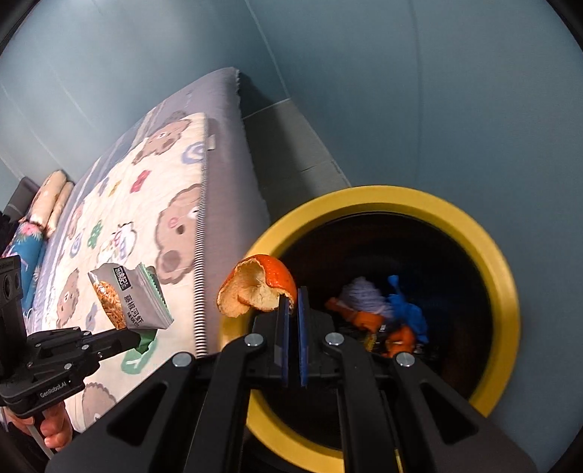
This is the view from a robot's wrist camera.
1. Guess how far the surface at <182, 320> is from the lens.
Somewhere near 0.248 m.
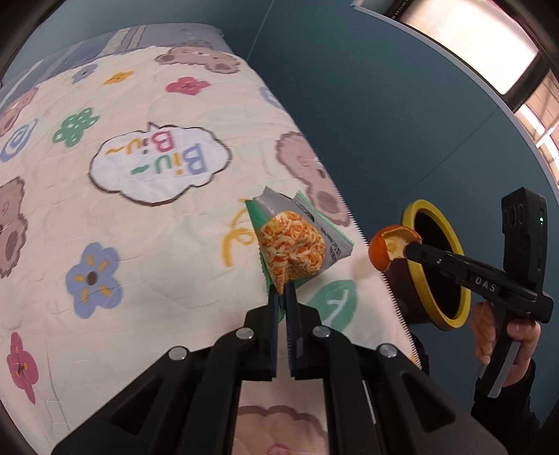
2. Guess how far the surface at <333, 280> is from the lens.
Somewhere near 0.236 m.
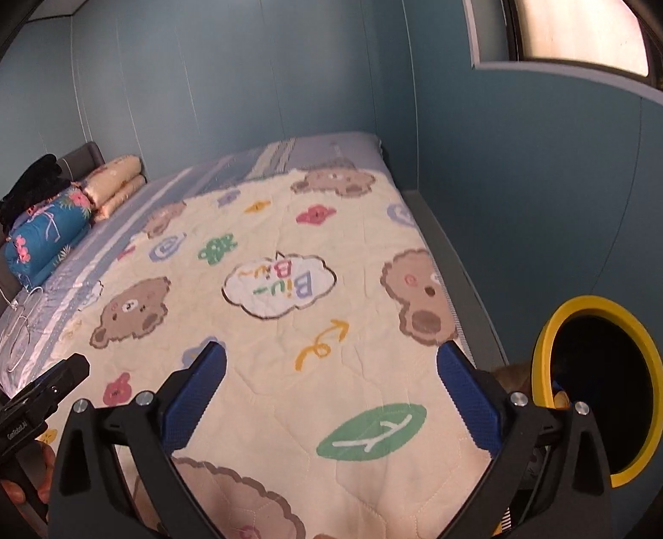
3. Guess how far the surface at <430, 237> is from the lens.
Somewhere near 1.321 m.
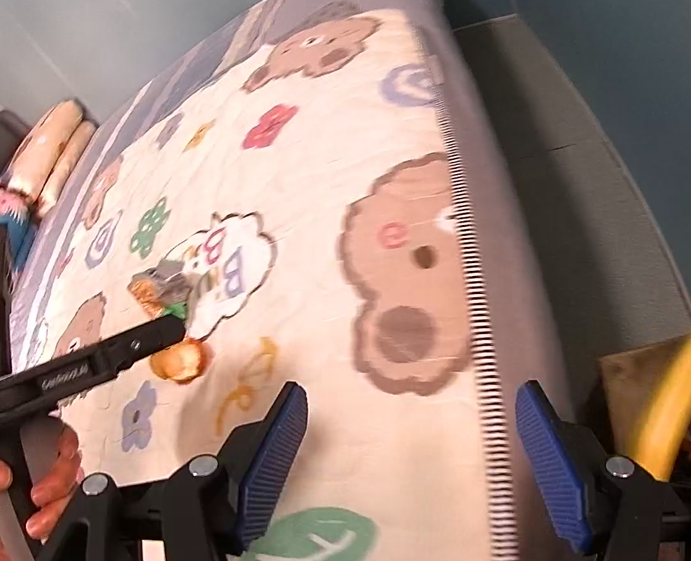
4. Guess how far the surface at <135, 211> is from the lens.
Somewhere near 0.588 m.
